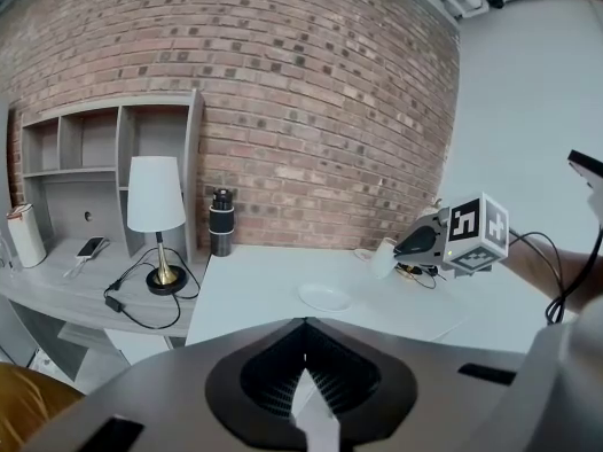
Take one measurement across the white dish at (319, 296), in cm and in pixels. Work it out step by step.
True span ~ 16.9 cm
Opposite edges: (298, 292), (350, 304)
Span in pixels = sqrt((350 - 298)**2 + (304 - 292)**2) = 53 px
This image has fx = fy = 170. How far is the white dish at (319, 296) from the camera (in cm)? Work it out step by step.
Depth = focal length * true span / span in pixels = 170 * 16.9 / 53 = 54.2 cm
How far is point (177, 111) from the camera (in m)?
0.45
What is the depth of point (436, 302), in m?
0.61
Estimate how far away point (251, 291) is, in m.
0.50
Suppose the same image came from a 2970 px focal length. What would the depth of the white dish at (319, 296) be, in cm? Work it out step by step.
Depth = focal length * true span / span in pixels = 2970 * 16.9 / 53 = 947.0 cm
